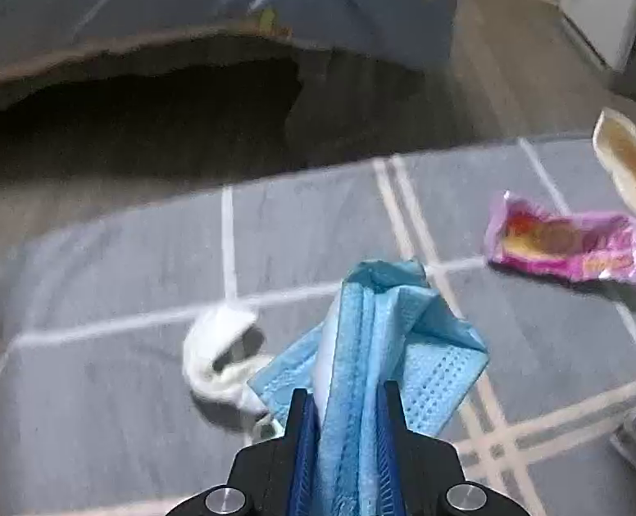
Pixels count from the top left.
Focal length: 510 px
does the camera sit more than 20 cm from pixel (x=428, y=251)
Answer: yes
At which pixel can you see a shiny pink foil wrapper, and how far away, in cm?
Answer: (x=569, y=246), 30.7 cm
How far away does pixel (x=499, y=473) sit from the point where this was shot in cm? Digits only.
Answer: 23.1
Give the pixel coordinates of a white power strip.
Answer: no white power strip visible
